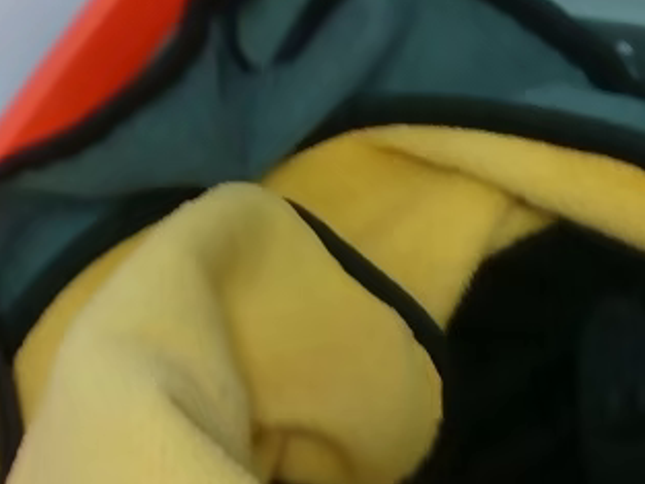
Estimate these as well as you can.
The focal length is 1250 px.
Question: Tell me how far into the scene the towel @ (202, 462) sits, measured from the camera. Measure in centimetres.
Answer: 21.1 cm from the camera.

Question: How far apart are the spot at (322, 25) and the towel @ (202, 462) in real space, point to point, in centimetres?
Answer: Close to 18.1 cm.

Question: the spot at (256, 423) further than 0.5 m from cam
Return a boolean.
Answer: false

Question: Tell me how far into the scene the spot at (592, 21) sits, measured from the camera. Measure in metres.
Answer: It's roughly 0.364 m from the lens.

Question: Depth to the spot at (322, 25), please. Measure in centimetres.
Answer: That's 36.1 cm.

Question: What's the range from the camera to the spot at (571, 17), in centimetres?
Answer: The depth is 36.5 cm.

